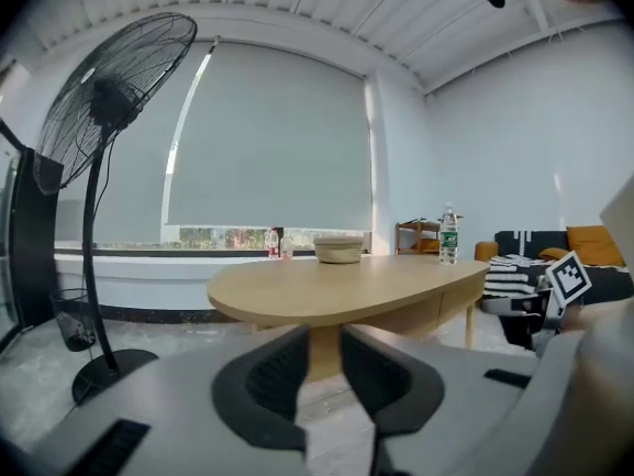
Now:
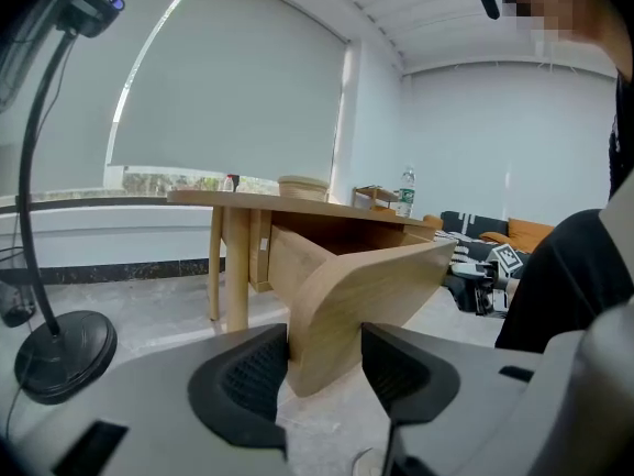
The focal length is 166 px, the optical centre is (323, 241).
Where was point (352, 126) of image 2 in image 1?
[384, 162]
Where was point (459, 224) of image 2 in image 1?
[516, 245]
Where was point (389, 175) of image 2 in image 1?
[431, 204]
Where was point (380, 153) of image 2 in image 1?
[418, 182]
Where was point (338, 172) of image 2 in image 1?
[379, 210]
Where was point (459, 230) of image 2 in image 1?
[517, 251]
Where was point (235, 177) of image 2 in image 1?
[279, 229]
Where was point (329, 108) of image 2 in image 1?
[359, 148]
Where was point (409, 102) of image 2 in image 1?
[437, 122]
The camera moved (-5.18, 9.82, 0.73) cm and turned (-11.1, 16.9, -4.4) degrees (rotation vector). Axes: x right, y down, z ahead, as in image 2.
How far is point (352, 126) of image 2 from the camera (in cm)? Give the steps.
In image 1: (384, 162)
Lens distortion: too large to triangulate
Depth ≈ 151.5 cm
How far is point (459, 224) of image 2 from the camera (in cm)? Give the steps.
In image 1: (516, 245)
Lens distortion: too large to triangulate
Depth ≈ 169.2 cm
